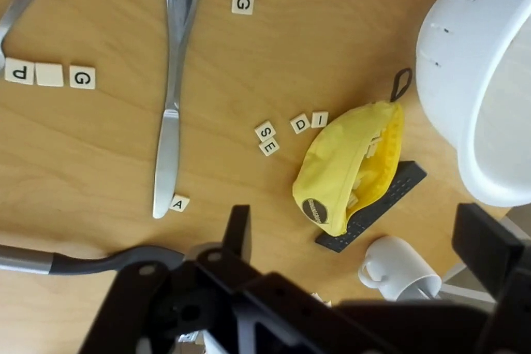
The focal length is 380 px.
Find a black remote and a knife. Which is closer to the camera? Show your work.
Black remote: pixel (408, 175), depth: about 51.9 cm
Knife: pixel (172, 105), depth: about 35.9 cm
Compare the depths: 35.9 < 51.9
Closer to the camera: knife
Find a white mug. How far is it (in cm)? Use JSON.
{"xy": [400, 266], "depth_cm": 55.6}
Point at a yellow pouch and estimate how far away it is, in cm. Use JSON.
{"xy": [338, 158], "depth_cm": 42.8}
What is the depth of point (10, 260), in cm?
36.2
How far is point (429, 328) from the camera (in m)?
0.094
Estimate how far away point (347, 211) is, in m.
0.491
